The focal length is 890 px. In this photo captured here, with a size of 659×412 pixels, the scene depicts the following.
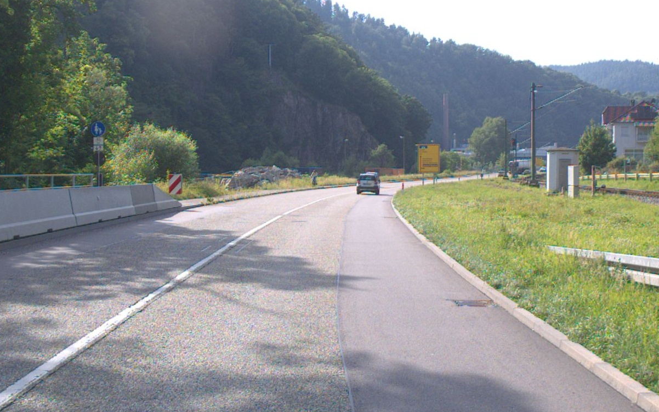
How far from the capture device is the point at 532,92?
67113 mm

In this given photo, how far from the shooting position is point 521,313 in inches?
395

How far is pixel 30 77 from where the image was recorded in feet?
98.8

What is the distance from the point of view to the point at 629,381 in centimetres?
657

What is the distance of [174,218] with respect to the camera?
28.5 meters

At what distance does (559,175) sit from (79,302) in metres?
45.8

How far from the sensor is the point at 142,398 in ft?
20.4

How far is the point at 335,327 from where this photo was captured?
9.17 metres

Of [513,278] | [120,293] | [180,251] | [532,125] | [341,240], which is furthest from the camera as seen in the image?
[532,125]

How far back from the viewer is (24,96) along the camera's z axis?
102 ft

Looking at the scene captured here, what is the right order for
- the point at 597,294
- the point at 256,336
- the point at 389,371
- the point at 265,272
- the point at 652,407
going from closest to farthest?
the point at 652,407 → the point at 389,371 → the point at 256,336 → the point at 597,294 → the point at 265,272

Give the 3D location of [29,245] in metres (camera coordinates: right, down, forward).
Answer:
(-6.04, 0.76, 17.85)

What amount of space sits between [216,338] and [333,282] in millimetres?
4406

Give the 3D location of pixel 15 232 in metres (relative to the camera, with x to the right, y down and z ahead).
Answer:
(-6.17, 0.49, 17.41)

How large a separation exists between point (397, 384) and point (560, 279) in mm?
5748

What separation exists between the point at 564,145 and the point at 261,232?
3479 cm

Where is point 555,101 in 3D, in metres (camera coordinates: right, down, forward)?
(17.14, -7.57, 66.89)

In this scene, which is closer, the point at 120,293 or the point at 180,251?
the point at 120,293

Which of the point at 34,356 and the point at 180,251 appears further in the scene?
the point at 180,251

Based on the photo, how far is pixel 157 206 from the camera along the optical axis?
30.5 m

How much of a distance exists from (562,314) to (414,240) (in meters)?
12.2

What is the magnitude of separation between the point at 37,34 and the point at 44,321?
28.9m
